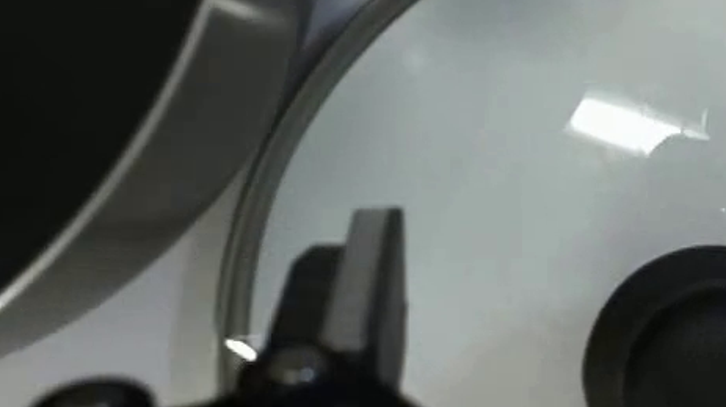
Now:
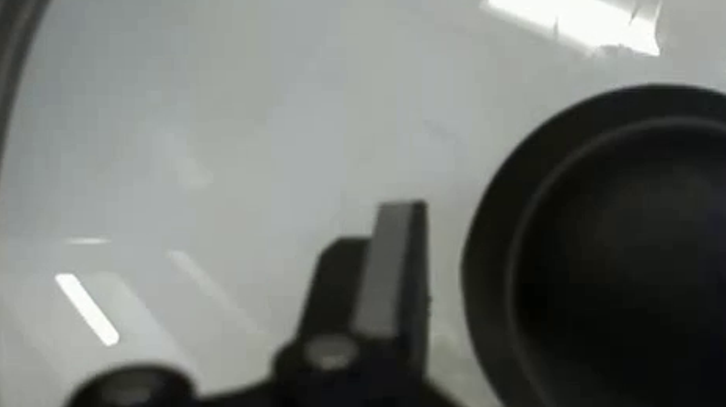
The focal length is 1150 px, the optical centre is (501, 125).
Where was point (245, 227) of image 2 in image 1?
[426, 337]
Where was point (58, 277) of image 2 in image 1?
hidden
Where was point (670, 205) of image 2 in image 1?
[718, 331]
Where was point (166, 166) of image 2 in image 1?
hidden
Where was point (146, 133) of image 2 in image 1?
hidden
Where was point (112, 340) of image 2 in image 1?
out of view
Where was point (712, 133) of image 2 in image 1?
out of view
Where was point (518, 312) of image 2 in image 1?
[626, 402]
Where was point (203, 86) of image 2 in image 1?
hidden
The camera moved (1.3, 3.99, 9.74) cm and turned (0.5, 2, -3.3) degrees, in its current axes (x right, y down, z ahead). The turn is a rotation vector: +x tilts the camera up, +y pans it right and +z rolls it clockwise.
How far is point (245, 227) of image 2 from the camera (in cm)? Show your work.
In image 1: (426, 337)
Lens distortion: small
Without the rotation = (426, 337) rotated by (-0.5, -2, 3.3) degrees = (373, 342)
Parallax in x = 373 - 245 = 128 px
Pixels from centre = 373 - 501 = -128 px
Depth = (focal length * move right - pixels from centre * move ahead) / parallax = (1150 * 1.3 - (-128) * 9.74) / 128 = (1495 - (-1246.72)) / 128 = 2741.72 / 128 = 21.4 cm
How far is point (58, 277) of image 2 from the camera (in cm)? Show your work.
In image 1: hidden, so can't triangulate
Estimated depth ≈ 21.7 cm
